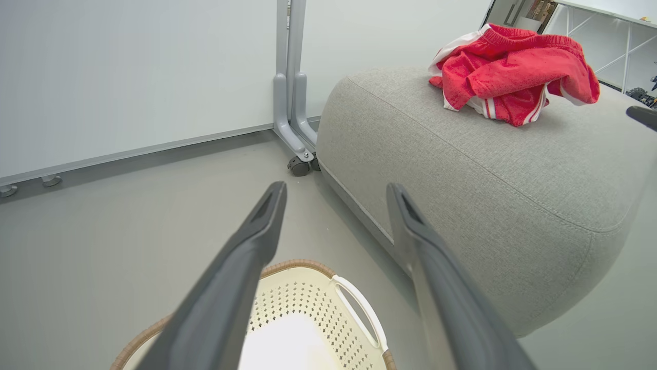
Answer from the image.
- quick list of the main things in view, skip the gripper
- A cream basket with a tan rim, a grey upholstered seat, a red and white garment, and white panels on casters.
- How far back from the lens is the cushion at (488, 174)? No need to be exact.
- 0.34 m
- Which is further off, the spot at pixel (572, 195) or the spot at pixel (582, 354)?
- The spot at pixel (582, 354)
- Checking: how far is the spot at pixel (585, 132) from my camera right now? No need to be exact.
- 0.41 m
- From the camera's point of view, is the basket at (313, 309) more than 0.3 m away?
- Yep
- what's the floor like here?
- It's a plain, smooth grey floor.
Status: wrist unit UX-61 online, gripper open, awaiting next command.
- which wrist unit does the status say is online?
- The status says wrist unit UX-61 is online.
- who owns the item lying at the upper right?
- Can't tell from the photo.
